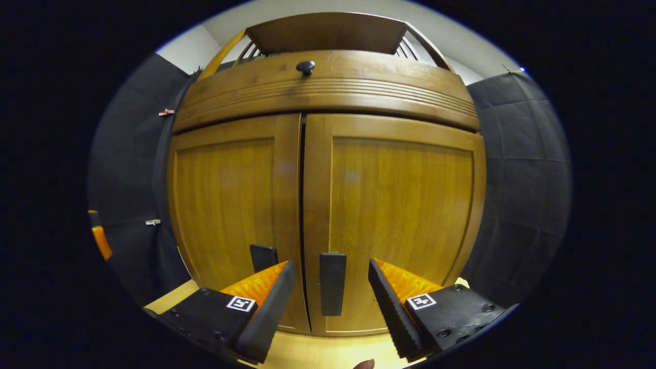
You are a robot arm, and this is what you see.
> The spot at pixel column 433, row 130: more than 10 inches from the lens or not?
no
> The spot at pixel column 308, row 169 is less than 9 inches from camera, true?
yes
> Find the depth of the spot at pixel column 206, row 157. I need it in inches. No need to be exact.
It's 7 inches away.
